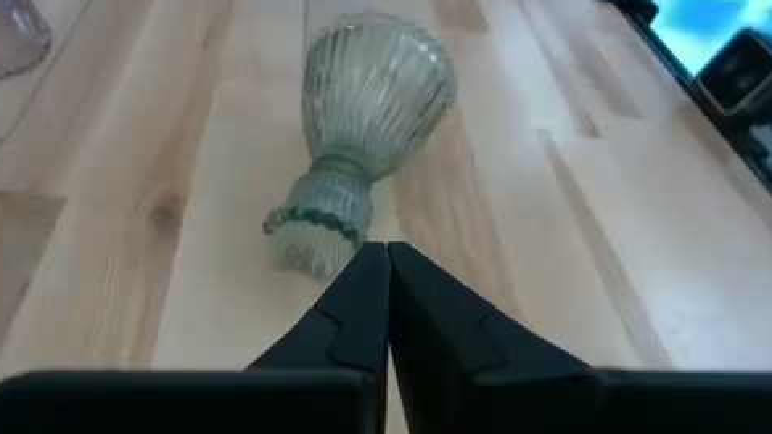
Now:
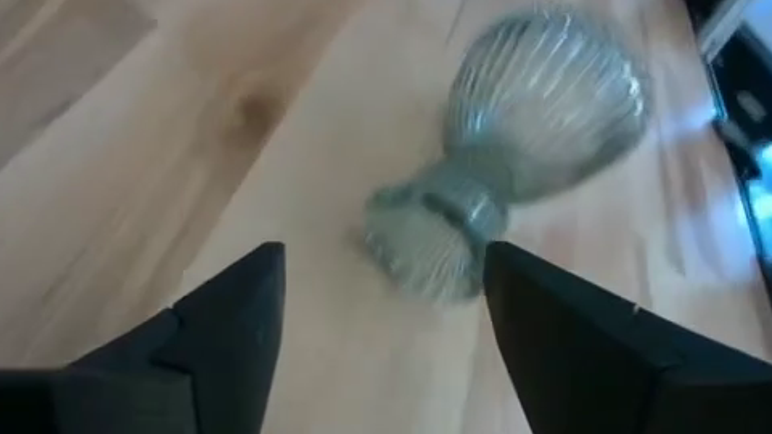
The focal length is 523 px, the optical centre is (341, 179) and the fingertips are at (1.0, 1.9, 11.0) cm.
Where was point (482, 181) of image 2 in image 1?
[338, 182]
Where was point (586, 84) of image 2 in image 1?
[385, 68]
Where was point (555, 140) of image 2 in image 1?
[383, 124]
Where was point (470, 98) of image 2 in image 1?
[305, 117]
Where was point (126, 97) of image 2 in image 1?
[65, 259]
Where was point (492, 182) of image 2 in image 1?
[347, 178]
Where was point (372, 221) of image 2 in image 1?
[275, 241]
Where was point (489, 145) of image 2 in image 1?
[335, 149]
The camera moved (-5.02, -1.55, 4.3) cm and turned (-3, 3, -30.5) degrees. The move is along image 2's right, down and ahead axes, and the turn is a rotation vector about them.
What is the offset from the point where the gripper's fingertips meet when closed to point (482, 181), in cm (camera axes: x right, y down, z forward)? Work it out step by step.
In image 1: (338, 182)
Lens distortion: small
Without the rotation = (338, 182) rotated by (3, -3, 30.5) degrees = (318, 147)
Disparity in x = 318 − 482 = -164 px
Pixels from centre = 318 − 341 = -23 px
Depth = (focal length × move right − pixels from centre × move ahead) / disparity = (523 × (-5.02) − (-23) × 4.3) / (-164) = (-2625.46 − (-98.9)) / (-164) = -2526.56 / (-164) = 15.4 cm
Right of the camera = (x − centre x) × depth / focal length = (482 − 341) × 15.4 / 523 = 4.2 cm
Down from the camera = (y − centre y) × depth / focal length = (181 − 179) × 15.4 / 523 = 0.1 cm
Offset = (right, down, depth) − fingertips = (4.2, 0.1, 15.4) − (1.0, 1.9, 11.0) = (3.2, -1.8, 4.4) cm
Is that point where the fingertips would close? no
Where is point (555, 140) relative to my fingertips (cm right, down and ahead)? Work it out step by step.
In image 1: (383, 124)
Lens distortion: small
Without the rotation = (383, 124) rotated by (3, -3, 30.5) degrees = (386, 120)
Disparity in x = 386 − 555 = -169 px
Pixels from centre = 386 − 341 = 45 px
Depth = (focal length × move right − pixels from centre × move ahead) / disparity = (523 × (-5.02) − 45 × 4.3) / (-169) = (-2625.46 − 193.5) / (-169) = -2818.96 / (-169) = 16.7 cm
Right of the camera = (x − centre x) × depth / focal length = (555 − 341) × 16.7 / 523 = 6.8 cm
Down from the camera = (y − centre y) × depth / focal length = (140 − 179) × 16.7 / 523 = -1.2 cm
Offset = (right, down, depth) − fingertips = (6.8, -1.2, 16.7) − (1.0, 1.9, 11.0) = (5.8, -3.1, 5.7) cm
Is that point where the fingertips would close? no
